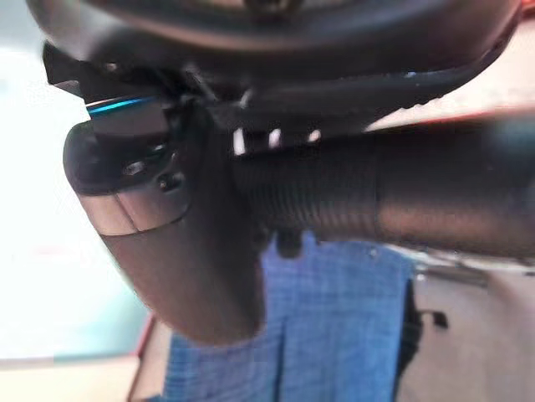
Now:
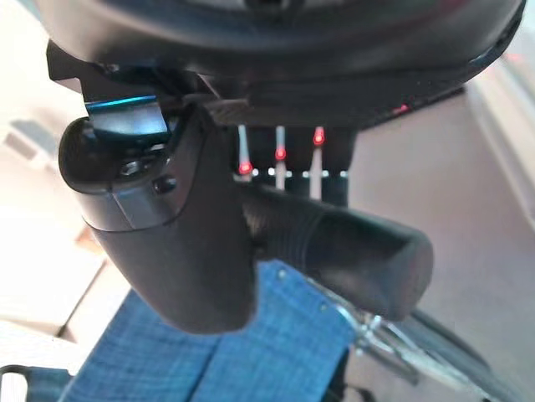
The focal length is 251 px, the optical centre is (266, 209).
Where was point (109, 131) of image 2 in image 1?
on the gripper
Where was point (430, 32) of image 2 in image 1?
on the gripper
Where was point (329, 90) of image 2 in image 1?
on the gripper
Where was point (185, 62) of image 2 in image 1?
on the gripper
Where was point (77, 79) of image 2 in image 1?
on the gripper
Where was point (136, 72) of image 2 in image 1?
on the gripper
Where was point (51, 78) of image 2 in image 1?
on the gripper
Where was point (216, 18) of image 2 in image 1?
on the gripper
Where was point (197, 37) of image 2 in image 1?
on the gripper
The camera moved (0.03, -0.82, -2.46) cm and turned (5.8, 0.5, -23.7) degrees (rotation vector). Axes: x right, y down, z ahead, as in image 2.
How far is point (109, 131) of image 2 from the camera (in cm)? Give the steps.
Same point in image 1: it moves with the camera, so can't triangulate
Estimated depth: about 6.3 cm
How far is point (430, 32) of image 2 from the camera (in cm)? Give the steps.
Same point in image 1: it moves with the camera, so can't triangulate
Estimated depth: about 4.9 cm
